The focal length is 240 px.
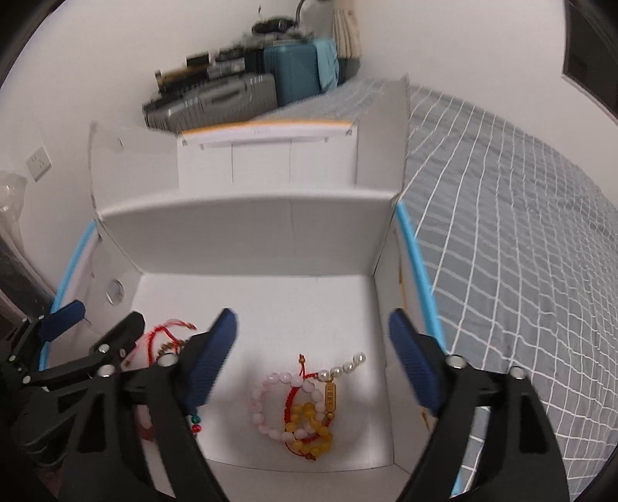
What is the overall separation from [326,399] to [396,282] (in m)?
0.128

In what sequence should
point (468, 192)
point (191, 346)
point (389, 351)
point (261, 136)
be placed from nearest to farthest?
point (191, 346) → point (389, 351) → point (261, 136) → point (468, 192)

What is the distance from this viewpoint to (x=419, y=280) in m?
0.149

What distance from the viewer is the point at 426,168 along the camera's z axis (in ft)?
1.595

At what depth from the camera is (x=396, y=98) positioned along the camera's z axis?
0.189 meters

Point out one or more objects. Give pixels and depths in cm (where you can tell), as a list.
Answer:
- pink bead bracelet (259, 409)
- yellow bead bracelet (309, 429)
- box (251, 239): 23.4 cm
- grey checked cover (502, 251): 31.5 cm

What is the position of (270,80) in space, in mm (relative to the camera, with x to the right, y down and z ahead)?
(-164, -613, 686)

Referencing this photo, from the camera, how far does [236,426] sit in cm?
17.5

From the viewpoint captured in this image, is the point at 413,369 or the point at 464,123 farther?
the point at 464,123

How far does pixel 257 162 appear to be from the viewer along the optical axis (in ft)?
1.300

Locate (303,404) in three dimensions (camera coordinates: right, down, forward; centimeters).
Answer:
(-1.2, 14.5, 19.2)

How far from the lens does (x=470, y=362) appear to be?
0.207 m

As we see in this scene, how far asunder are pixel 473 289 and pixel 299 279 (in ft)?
0.766

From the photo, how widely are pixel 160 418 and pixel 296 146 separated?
1.370 ft

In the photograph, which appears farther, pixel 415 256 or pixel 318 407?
pixel 318 407

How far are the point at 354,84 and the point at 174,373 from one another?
112.9 centimetres

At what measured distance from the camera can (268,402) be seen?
0.193 m

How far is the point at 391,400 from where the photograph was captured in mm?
185
